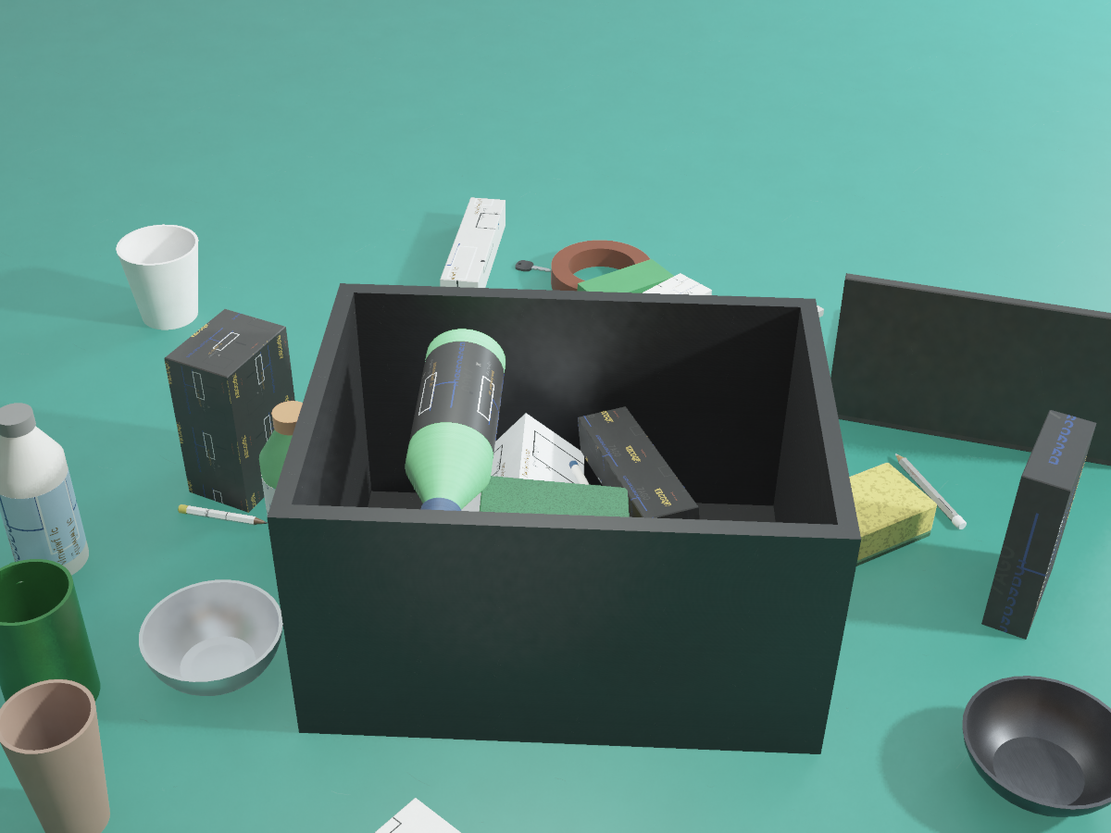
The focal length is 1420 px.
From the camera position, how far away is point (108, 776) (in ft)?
3.476

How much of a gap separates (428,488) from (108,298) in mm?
710

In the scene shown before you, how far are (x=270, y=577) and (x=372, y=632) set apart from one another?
0.779ft

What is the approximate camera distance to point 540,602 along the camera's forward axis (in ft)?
3.277

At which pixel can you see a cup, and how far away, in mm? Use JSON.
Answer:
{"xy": [165, 282], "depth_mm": 1492}

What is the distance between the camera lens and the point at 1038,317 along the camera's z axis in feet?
4.091

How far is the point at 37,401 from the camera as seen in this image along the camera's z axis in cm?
143.1

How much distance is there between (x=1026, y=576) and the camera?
45.08 inches

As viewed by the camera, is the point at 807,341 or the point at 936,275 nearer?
the point at 807,341

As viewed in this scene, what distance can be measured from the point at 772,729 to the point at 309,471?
1.297 feet

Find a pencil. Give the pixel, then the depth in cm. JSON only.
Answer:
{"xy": [931, 492], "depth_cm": 131.8}

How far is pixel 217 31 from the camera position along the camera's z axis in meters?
2.196

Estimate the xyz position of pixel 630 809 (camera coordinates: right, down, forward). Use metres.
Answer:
(0.055, 0.288, 1.040)

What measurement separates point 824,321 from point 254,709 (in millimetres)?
772

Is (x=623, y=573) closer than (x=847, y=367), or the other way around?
(x=623, y=573)

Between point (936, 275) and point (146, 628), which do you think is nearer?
point (146, 628)

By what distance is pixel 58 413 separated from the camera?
1415mm

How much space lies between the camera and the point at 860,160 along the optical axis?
1872 millimetres

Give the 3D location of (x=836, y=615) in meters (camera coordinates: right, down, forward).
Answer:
(0.196, 0.139, 0.993)
